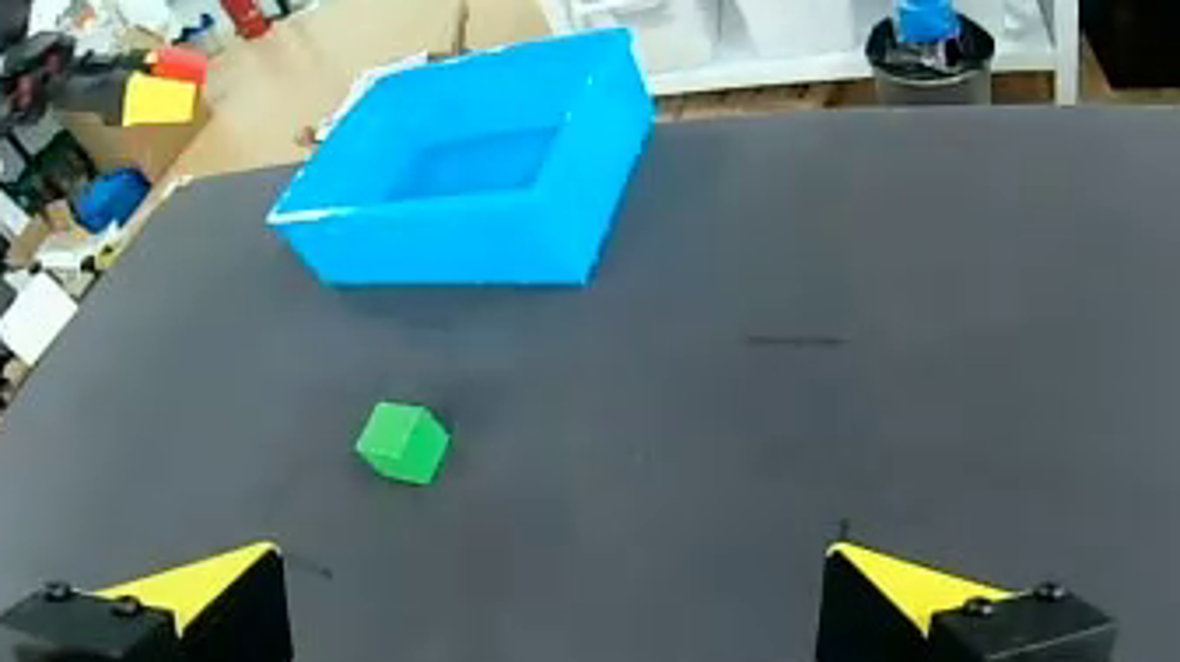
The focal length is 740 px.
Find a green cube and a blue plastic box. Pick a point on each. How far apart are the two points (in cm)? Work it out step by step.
Green cube: pixel (404, 436), depth: about 35.2 cm
Blue plastic box: pixel (467, 162), depth: about 55.5 cm
Gap across the image: about 17.1 cm
Depth gap = 55.5 - 35.2 = 20.3 cm
Total distance = sqrt(gap across the image^2 + depth gap^2) = sqrt(17.1^2 + 20.3^2) = 26.5 cm
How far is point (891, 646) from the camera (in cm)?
8.4
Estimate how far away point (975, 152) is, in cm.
37.2
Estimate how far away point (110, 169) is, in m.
3.054
